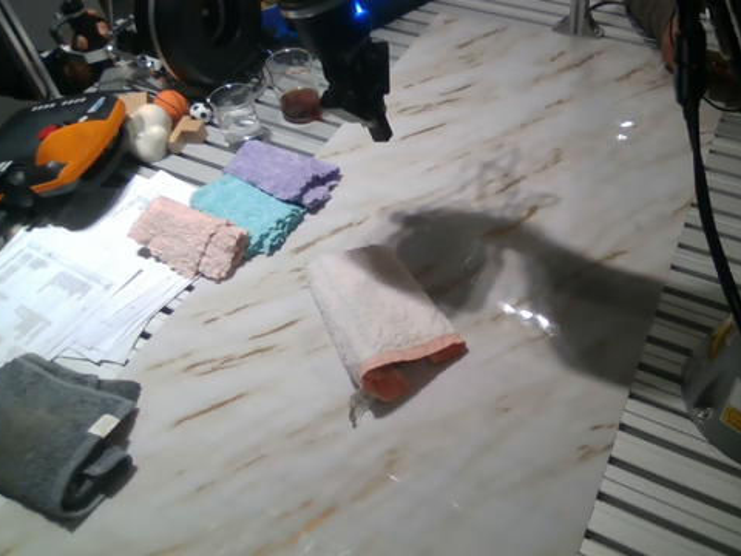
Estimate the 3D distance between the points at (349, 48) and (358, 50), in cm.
4.2
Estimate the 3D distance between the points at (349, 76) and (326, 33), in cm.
5.6
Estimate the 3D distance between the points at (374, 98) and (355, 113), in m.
0.06
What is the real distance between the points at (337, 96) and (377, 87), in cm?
6.8
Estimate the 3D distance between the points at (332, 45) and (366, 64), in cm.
6.2
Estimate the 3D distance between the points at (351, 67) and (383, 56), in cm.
6.7
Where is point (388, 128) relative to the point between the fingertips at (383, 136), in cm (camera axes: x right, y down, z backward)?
0.6, -0.8, 0.6
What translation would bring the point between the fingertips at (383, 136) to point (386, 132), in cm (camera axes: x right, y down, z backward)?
0.5, -0.3, 1.4
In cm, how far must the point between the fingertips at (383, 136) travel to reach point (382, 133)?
1.7
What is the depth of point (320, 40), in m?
0.72
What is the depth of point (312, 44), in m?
0.73
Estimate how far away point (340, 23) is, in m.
0.71
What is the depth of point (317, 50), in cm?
73.5
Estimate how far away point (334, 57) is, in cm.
73.6
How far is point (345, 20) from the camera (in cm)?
71.5
